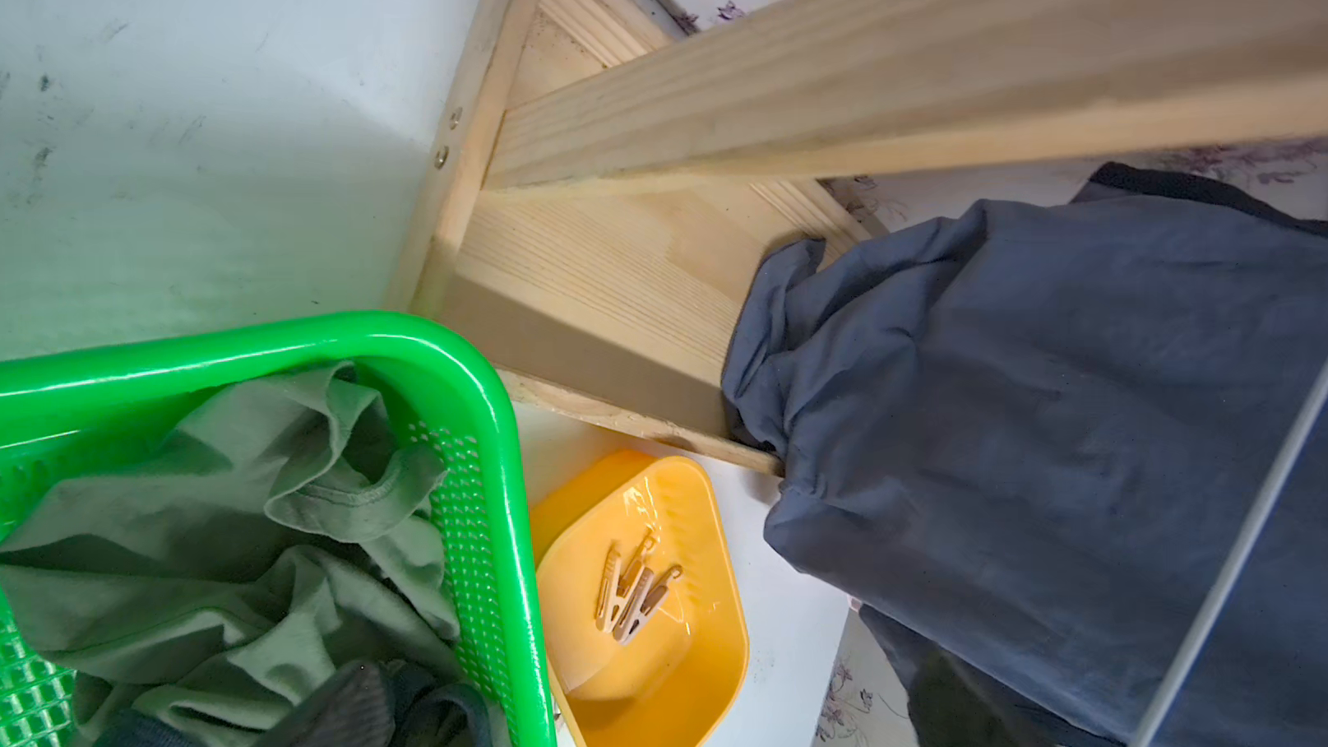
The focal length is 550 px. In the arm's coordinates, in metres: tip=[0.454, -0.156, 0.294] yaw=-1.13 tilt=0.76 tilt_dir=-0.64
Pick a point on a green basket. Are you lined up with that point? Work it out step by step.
Green basket: at (13, 415)
Where the gripper would land if it went straight down: (348, 432)
Offset right in the picture ~ -0.099 m
Offset up in the picture ~ 0.028 m
Picture right, in the arm's axes = (cos(yaw), sin(yaw)) = (cos(-1.13), sin(-1.13)) = (0.427, -0.904)
Picture up, in the arm's axes = (-sin(yaw), cos(yaw)) = (0.904, 0.427)
Move = offset right * picture right + offset up * picture up = -0.099 * (0.427, -0.904) + 0.028 * (0.904, 0.427) = (-0.017, 0.101) m
Target = tip + move = (0.454, -0.156) + (-0.017, 0.101) = (0.437, -0.055) m
Length of the move = sqrt((-0.017)**2 + 0.101**2) = 0.102 m
Lined up (within 0.02 m)? 0.102 >= 0.02, so no
